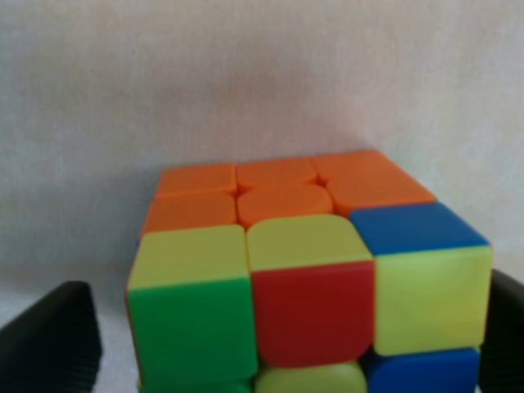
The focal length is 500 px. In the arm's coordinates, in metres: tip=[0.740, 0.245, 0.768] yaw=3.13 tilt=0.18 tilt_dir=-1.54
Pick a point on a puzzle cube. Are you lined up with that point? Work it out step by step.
Puzzle cube: pixel (303, 286)
Spot straight below the gripper: (279, 313)
Error right in the picture ≈ 0.003 m
Error up in the picture ≈ 0.021 m
Picture right, in the arm's axes = (cos(yaw), sin(yaw)) = (cos(3.13), sin(3.13)) = (-1.000, 0.012)
Picture up, in the arm's axes = (-sin(yaw), cos(yaw)) = (-0.012, -1.000)
Move = error right × picture right + error up × picture up = 0.003 × (-1.000, 0.012) + 0.021 × (-0.012, -1.000) = (-0.003, -0.021) m
Goal = tip + move = (0.740, 0.245) + (-0.003, -0.021) = (0.737, 0.224) m
Distance to move = √((-0.003)² + (-0.021)²) = 0.021 m
Lined up (within 0.02 m)? 0.021 ≥ 0.02, so no
